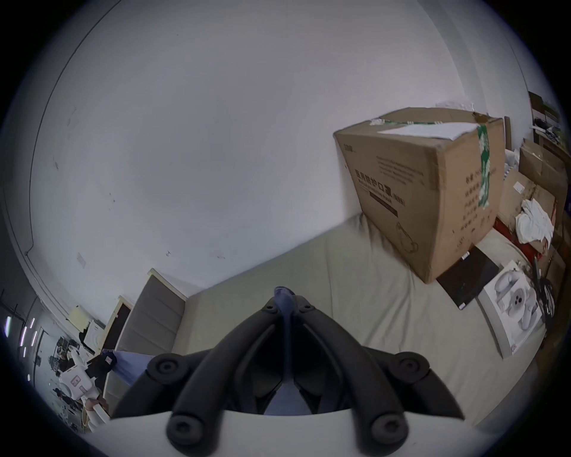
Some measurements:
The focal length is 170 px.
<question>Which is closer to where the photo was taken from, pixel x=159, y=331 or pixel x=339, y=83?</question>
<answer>pixel x=339, y=83</answer>
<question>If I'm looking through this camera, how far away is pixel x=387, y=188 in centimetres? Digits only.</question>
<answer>52.9</answer>
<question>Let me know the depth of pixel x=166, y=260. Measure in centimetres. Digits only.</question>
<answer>101.1</answer>
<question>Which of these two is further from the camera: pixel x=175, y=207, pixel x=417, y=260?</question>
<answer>pixel x=175, y=207</answer>
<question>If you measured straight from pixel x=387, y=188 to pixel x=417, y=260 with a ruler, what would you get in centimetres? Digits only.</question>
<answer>29.0</answer>
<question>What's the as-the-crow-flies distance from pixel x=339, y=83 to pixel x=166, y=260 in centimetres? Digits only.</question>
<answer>151.2</answer>
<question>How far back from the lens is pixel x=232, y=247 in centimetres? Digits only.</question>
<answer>100.9</answer>
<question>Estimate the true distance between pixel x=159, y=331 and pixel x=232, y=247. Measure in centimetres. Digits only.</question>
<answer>80.5</answer>
